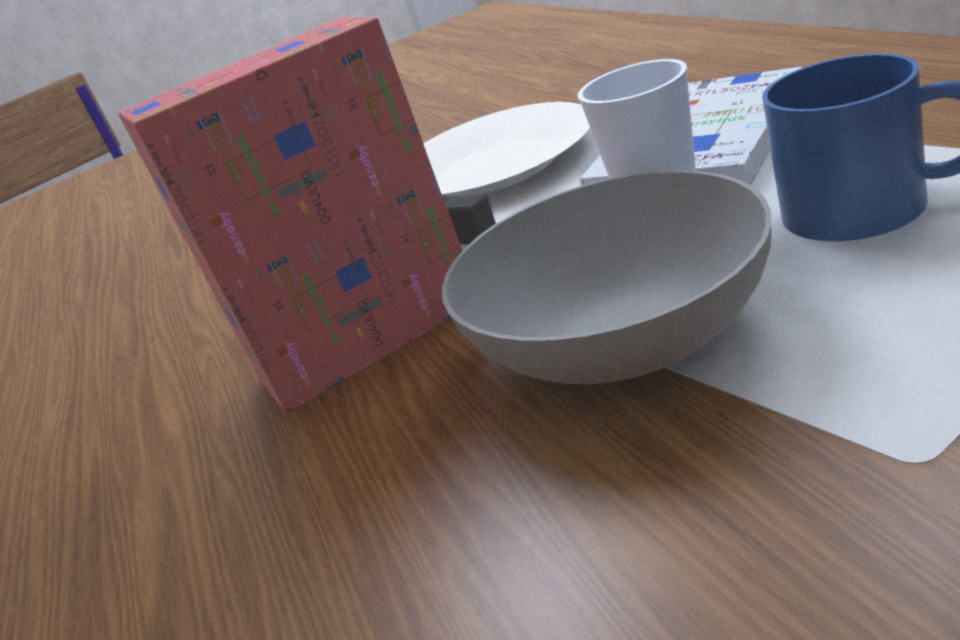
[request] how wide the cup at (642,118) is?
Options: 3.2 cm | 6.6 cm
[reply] 6.6 cm
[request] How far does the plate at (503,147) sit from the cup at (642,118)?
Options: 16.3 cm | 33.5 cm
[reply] 33.5 cm
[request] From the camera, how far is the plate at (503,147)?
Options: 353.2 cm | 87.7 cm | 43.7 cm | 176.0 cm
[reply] 87.7 cm
